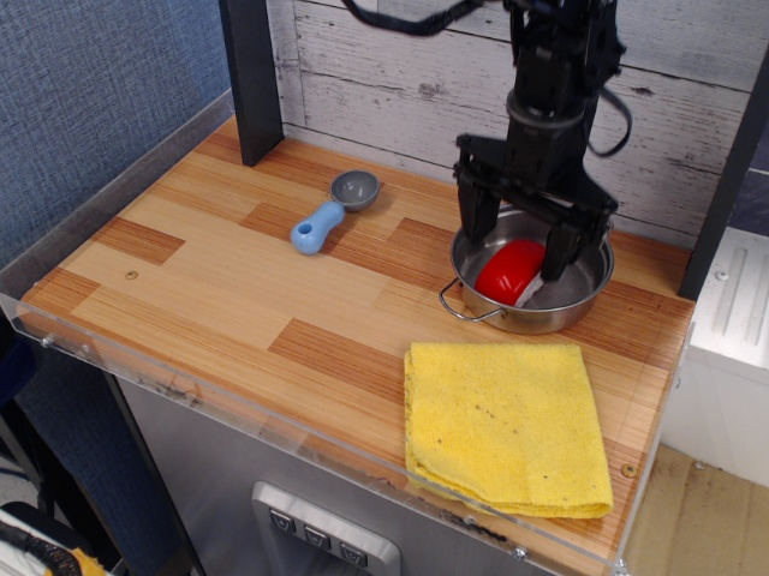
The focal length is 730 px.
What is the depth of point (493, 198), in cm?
45.6
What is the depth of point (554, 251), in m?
0.419
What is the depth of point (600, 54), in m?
0.350
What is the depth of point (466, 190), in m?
0.438
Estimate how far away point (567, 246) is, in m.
0.410
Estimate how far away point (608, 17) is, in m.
0.334
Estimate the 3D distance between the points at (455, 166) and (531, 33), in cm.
10.4
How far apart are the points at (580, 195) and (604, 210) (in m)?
0.017
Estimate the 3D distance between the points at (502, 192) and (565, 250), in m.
0.052
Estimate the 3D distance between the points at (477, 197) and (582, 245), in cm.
6.9
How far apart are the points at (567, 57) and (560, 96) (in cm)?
2.0
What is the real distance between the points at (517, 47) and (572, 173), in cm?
8.1
